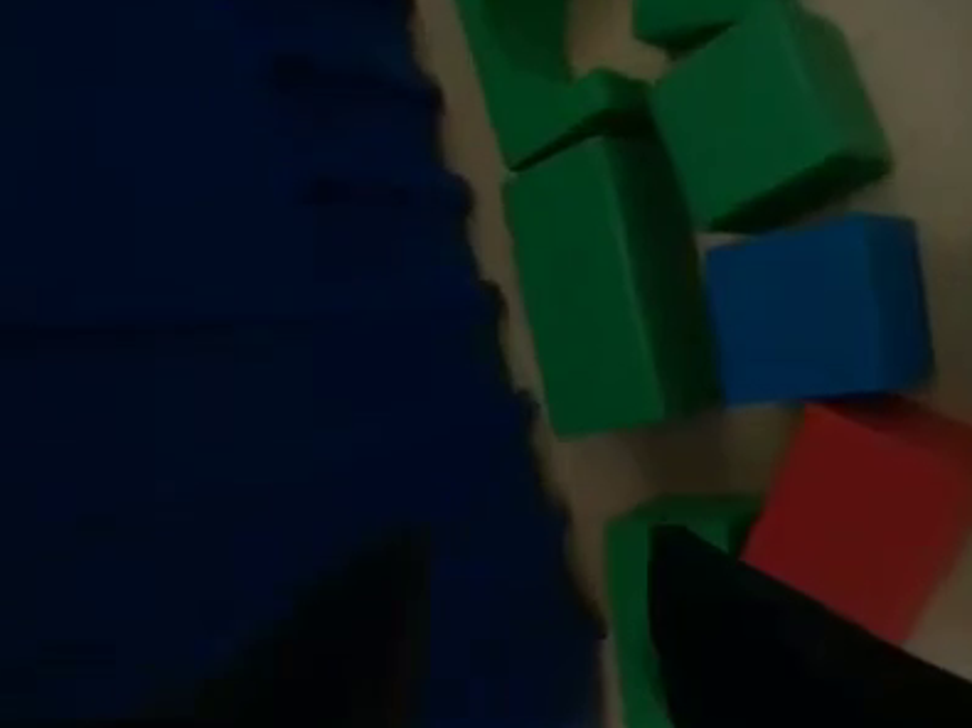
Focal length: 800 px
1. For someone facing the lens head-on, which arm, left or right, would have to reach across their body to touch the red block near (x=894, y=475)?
right
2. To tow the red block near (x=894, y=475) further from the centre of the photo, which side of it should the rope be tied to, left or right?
right
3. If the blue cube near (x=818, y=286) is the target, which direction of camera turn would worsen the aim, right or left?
left
